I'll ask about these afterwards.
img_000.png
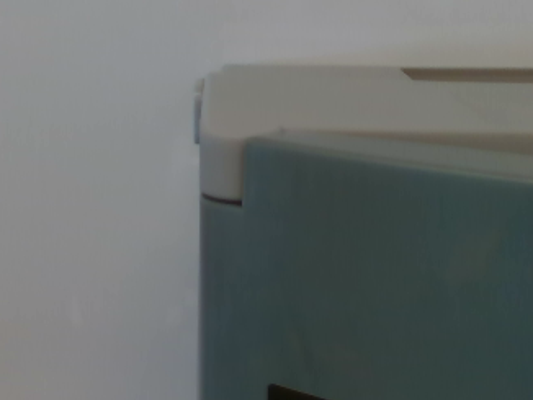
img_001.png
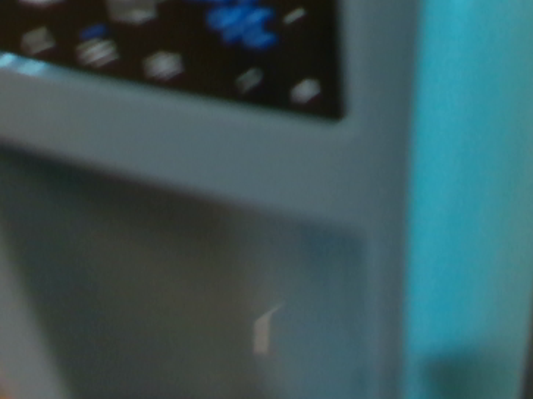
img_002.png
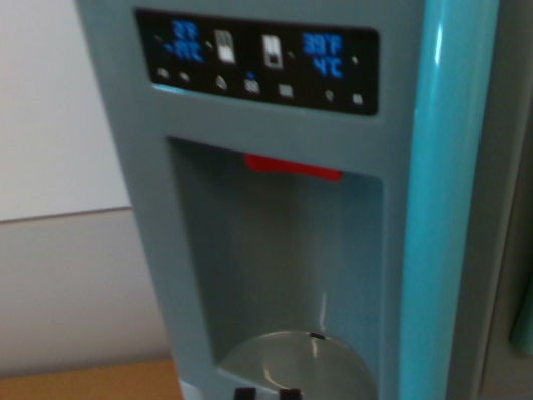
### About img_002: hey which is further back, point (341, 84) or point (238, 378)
Probably point (238, 378).

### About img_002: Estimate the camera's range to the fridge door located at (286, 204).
306 mm or so.

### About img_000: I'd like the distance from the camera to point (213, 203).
It's roughly 350 mm from the lens.

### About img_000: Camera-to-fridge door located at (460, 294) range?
It's roughly 314 mm from the lens.

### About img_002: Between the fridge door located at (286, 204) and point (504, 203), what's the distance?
Looks like 119 mm.

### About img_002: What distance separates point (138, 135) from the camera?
I'd say 272 mm.

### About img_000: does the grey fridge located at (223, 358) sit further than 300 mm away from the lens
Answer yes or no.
yes

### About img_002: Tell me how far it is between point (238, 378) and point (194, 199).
Straight line: 110 mm.

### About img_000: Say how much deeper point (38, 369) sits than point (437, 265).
Point (38, 369) sits 227 mm further back.

